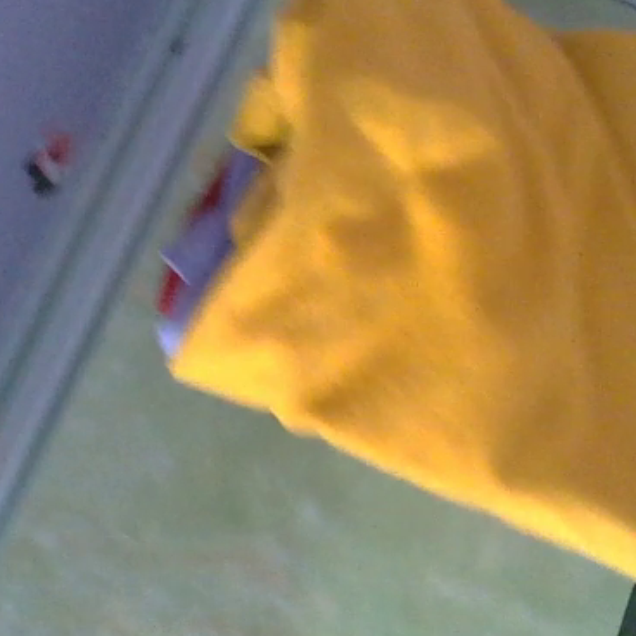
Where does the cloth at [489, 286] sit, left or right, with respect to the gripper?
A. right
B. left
A
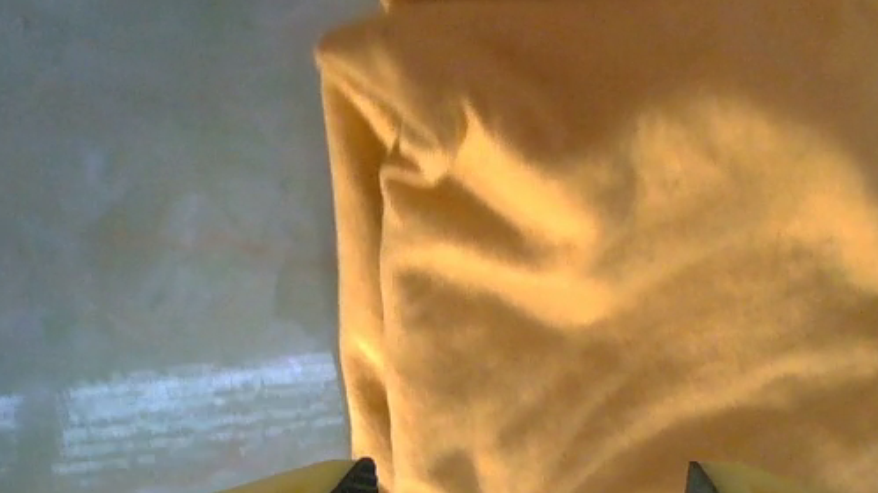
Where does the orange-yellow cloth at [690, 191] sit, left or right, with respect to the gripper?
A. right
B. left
A
